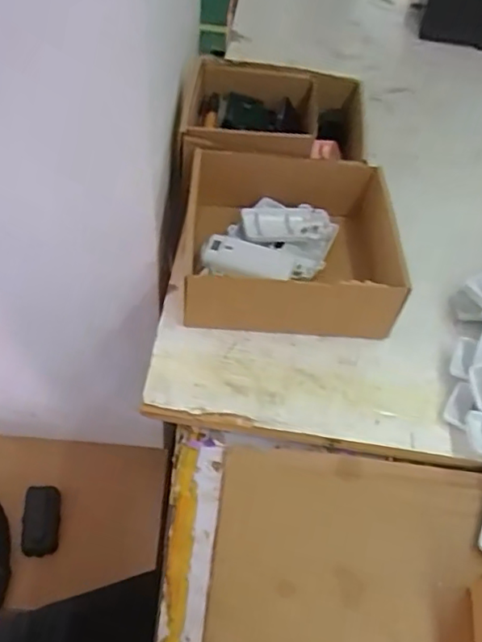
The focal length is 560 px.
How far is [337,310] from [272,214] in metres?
0.165

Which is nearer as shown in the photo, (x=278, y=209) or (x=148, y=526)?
(x=278, y=209)

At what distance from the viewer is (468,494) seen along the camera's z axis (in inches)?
18.48

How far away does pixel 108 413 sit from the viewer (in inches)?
31.81

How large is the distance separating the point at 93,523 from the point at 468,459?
575mm

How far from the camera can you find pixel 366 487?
47.1 centimetres

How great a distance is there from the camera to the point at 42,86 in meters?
0.562

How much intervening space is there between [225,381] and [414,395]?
0.577ft

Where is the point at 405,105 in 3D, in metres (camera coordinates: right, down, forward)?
(0.224, -0.279, 0.850)

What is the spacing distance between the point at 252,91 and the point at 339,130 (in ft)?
0.380

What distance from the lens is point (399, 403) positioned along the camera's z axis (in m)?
0.516

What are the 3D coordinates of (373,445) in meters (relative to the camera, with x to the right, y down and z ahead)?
(0.116, 0.116, 0.486)

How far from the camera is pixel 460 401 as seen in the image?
51.2cm

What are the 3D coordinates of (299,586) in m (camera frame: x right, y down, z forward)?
(0.045, 0.209, 0.406)

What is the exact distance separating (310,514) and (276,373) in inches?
5.34

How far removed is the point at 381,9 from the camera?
103.7cm

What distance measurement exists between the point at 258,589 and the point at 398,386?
0.757ft

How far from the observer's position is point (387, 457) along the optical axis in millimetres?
494

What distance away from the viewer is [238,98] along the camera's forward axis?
0.739 m
